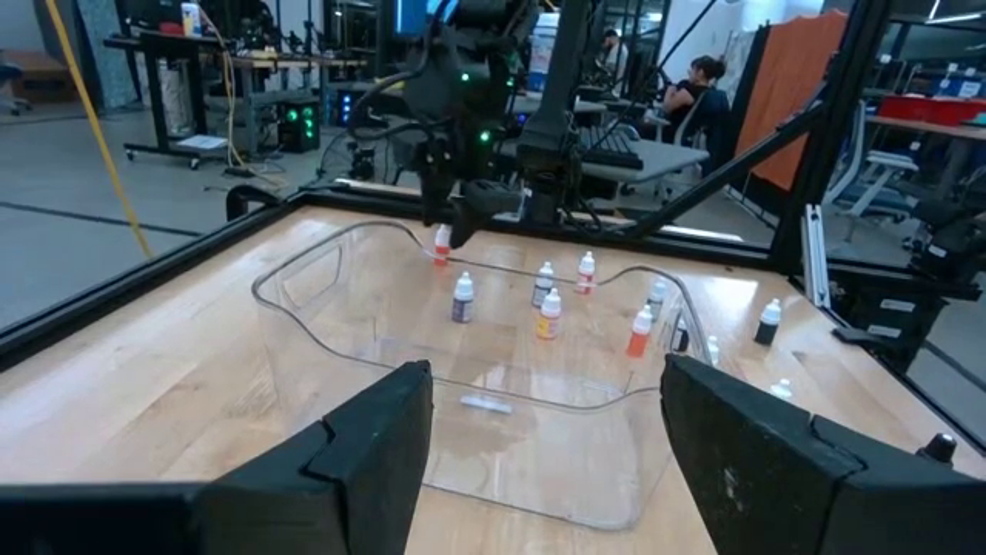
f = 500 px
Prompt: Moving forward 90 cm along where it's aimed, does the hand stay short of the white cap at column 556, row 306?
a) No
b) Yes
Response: a

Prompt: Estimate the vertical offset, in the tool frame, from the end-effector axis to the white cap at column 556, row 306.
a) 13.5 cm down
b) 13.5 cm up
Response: a

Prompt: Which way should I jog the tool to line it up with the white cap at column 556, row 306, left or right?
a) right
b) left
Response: a

